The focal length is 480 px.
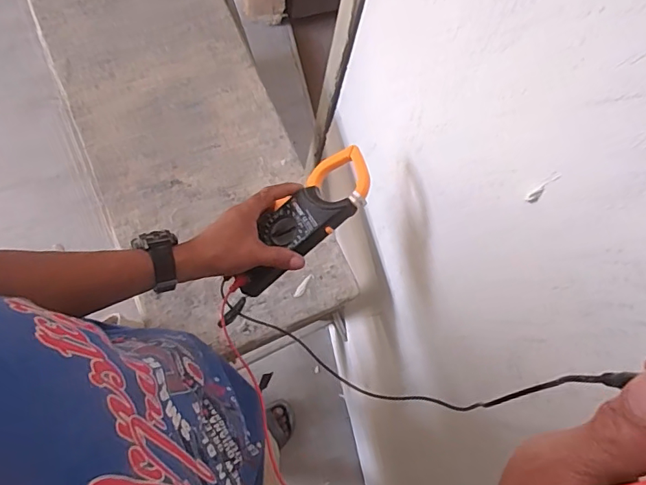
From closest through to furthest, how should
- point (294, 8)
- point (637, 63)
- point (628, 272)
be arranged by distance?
1. point (637, 63)
2. point (628, 272)
3. point (294, 8)

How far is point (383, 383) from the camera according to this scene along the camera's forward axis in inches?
48.00

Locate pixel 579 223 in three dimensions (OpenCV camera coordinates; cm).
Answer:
(18.5, -1.4, 35.8)

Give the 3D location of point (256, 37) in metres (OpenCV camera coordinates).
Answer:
(-0.265, -0.822, 1.899)

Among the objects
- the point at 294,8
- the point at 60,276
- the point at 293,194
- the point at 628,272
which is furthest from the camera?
the point at 294,8

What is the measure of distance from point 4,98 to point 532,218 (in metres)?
1.92

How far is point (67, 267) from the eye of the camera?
19.75 inches

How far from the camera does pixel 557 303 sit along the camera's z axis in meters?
0.40

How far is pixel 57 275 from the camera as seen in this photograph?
498 millimetres

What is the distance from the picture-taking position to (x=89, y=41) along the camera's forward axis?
2.904 feet

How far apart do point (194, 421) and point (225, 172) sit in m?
0.53

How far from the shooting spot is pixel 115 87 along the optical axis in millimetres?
863

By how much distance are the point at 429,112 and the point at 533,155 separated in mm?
183

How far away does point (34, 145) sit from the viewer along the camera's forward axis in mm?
1644

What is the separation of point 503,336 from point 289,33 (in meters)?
1.73

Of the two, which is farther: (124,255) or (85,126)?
(85,126)

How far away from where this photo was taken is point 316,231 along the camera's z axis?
59.0 cm

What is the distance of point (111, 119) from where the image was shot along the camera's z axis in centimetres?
85.1

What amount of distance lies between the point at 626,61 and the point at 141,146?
753mm

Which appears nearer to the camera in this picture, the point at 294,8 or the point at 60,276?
the point at 60,276

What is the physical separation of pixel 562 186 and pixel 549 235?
1.80 inches

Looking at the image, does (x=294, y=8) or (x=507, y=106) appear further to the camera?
(x=294, y=8)

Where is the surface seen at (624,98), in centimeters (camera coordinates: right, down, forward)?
(17.9, -8.6, 29.3)
